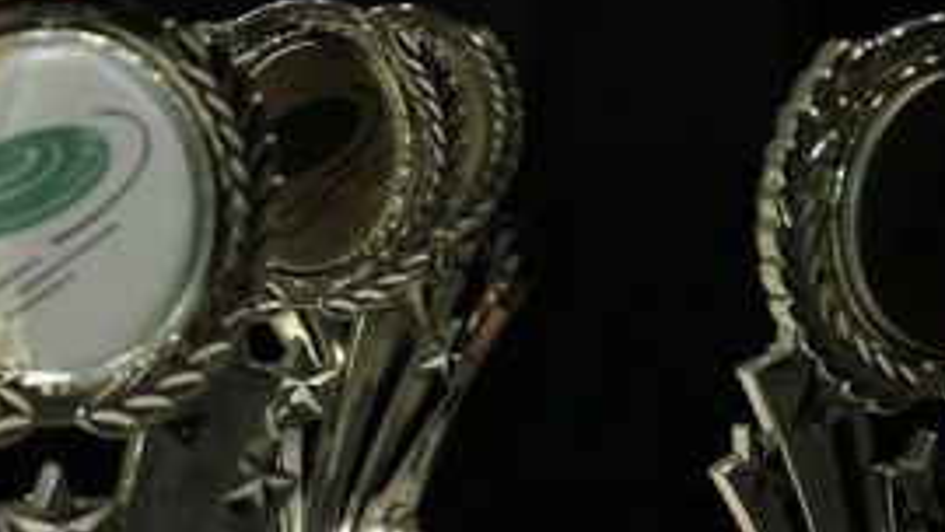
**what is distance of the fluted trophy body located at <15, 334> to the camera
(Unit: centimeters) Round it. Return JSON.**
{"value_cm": 46}

